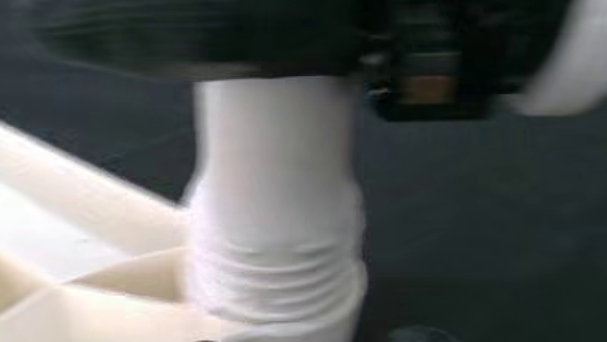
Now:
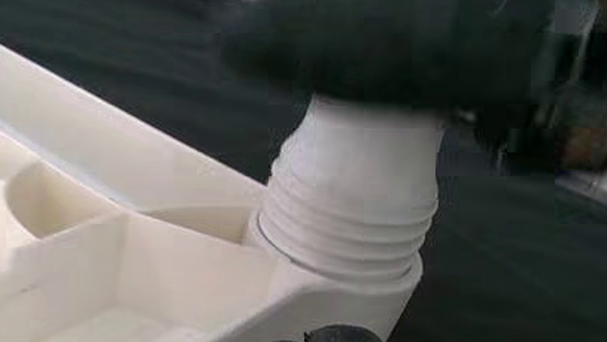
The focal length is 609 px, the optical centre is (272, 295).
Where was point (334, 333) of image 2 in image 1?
on the gripper
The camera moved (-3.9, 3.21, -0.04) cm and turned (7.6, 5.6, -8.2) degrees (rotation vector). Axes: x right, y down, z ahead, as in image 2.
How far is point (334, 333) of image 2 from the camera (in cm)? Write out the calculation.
In image 1: it moves with the camera, so can't triangulate
Depth ≈ 8.9 cm
